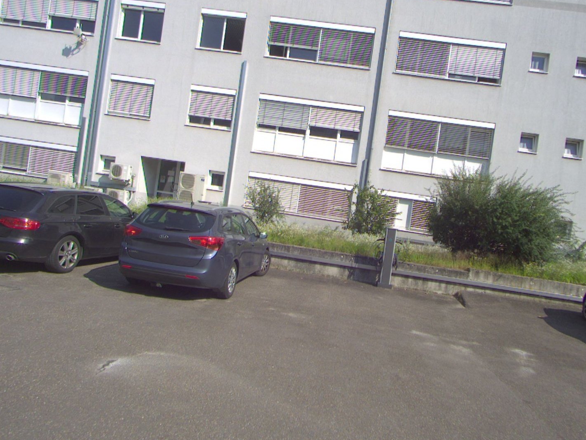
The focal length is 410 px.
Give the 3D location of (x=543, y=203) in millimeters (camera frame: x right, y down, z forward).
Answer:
(6803, -423, 10758)

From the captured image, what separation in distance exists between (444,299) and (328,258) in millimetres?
3076

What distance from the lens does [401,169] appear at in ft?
52.9

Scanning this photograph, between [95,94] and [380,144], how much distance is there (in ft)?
38.9

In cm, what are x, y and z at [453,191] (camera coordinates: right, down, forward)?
(479, -81, 1195)

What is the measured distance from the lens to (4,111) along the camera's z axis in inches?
708

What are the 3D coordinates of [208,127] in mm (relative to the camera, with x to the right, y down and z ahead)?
(-3446, -3676, 16979)

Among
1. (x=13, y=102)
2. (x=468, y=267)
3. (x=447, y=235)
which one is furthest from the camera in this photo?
(x=13, y=102)

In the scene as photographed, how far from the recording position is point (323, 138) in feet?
53.9

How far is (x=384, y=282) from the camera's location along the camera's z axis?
10.2 meters

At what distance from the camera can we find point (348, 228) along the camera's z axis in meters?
14.5

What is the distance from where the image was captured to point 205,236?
20.2ft

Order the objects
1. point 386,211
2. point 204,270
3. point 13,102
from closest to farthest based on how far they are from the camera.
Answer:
point 204,270, point 386,211, point 13,102

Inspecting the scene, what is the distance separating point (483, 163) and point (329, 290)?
403 inches

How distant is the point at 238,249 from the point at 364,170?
33.4 feet

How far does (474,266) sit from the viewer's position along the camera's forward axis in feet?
35.4

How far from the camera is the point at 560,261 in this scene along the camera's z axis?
10658 mm

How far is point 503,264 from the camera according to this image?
11.0 m

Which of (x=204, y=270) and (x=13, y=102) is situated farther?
(x=13, y=102)

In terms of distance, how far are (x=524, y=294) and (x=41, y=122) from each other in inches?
754

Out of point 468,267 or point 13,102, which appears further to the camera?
point 13,102

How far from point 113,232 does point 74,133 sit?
11207 mm

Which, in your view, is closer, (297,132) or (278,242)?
(278,242)
